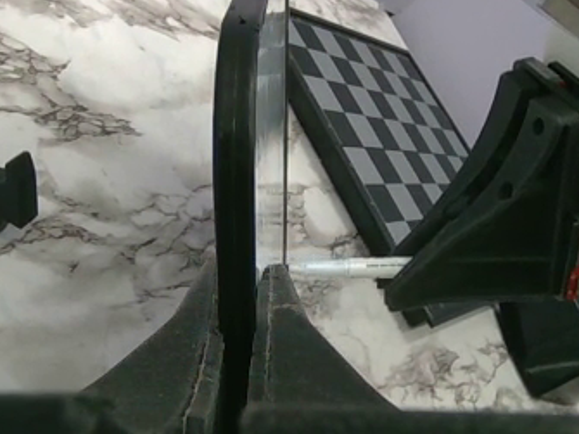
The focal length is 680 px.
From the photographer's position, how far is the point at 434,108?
0.774 meters

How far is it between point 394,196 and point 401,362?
150 mm

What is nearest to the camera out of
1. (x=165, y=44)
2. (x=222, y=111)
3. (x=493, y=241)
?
(x=222, y=111)

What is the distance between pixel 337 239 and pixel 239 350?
0.404m

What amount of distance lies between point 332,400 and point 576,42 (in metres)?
0.266

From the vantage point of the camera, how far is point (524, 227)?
31.3cm

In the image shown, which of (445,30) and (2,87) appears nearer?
(2,87)

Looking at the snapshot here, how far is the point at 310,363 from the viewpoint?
0.295 feet

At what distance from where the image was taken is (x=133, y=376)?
0.085m

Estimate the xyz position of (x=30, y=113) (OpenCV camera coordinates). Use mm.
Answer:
(-133, -53, 344)

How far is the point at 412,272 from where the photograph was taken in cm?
33.0

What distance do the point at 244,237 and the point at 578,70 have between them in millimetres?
249

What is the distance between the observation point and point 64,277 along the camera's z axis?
306 millimetres

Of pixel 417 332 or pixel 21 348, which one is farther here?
pixel 417 332

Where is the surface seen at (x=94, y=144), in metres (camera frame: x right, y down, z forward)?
(-0.106, -0.040, 0.366)

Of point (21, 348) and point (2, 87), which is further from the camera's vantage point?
point (2, 87)

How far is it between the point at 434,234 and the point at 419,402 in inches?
6.96

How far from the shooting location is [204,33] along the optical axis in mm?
524

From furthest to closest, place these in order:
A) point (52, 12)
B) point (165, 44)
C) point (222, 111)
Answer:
1. point (165, 44)
2. point (52, 12)
3. point (222, 111)

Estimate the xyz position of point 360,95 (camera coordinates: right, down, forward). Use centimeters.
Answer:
(6.6, -11.3, 62.8)

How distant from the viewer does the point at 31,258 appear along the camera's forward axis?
0.978 feet

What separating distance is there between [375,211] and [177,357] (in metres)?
0.440

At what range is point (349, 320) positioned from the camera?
456 mm
